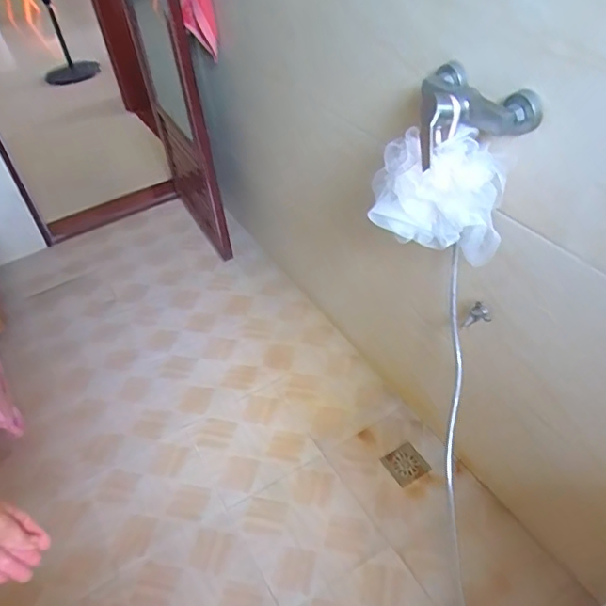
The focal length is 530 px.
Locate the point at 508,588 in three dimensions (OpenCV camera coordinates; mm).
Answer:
(476, 662, 1228)

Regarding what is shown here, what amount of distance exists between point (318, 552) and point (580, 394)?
0.719 m

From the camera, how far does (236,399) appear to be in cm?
165.3

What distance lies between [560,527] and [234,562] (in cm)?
76.3

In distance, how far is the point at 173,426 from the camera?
1.587 m

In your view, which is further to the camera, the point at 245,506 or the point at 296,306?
the point at 296,306

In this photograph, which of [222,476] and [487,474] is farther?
[222,476]

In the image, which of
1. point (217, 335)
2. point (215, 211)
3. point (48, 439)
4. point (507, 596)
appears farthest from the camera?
point (215, 211)

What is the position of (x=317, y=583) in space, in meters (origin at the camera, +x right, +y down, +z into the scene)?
(0.035, 0.669, 1.264)

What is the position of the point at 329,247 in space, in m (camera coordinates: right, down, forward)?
(0.096, -0.198, 1.905)

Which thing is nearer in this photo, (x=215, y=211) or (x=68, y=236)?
(x=215, y=211)

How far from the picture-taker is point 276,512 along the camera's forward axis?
1.390 metres

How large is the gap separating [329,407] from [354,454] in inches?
6.46

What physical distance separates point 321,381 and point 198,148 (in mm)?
1036

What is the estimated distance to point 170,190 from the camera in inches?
101.48

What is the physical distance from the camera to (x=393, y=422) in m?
1.558

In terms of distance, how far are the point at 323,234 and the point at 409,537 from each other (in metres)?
1.040

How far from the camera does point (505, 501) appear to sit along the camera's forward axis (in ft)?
4.229

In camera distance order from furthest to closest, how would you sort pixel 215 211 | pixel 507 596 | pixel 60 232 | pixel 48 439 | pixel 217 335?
pixel 60 232 → pixel 215 211 → pixel 217 335 → pixel 48 439 → pixel 507 596

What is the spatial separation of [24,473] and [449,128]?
57.81 inches

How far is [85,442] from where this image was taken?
1.601m

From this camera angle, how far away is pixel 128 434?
1608mm

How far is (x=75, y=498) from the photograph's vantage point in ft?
4.860
